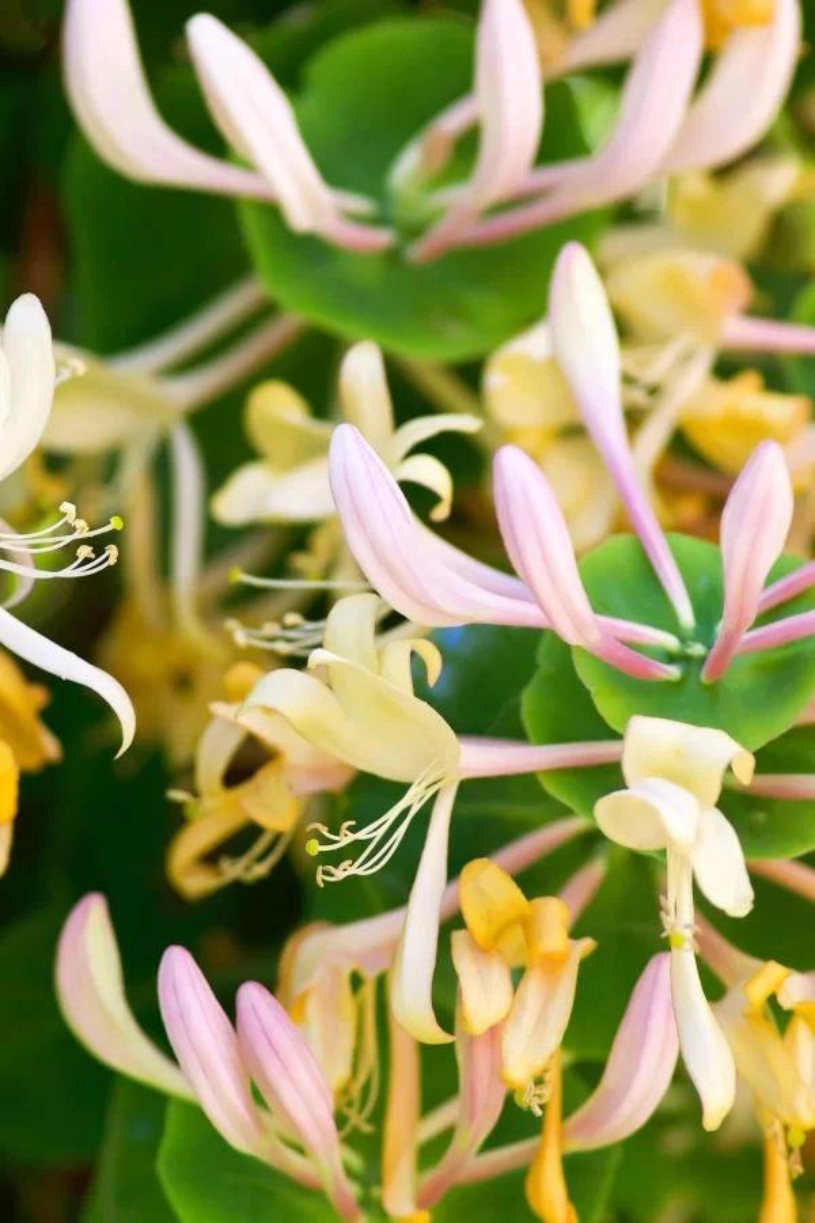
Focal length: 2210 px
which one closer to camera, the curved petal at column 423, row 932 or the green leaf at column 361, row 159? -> curved petal
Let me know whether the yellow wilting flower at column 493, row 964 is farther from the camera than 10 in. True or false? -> False
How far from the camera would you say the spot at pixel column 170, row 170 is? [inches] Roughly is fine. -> 10
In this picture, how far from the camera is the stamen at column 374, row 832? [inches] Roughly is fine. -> 9
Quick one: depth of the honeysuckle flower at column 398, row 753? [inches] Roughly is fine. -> 8
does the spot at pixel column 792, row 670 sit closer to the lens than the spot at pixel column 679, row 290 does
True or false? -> True
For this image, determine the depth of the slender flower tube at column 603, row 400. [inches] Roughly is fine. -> 9
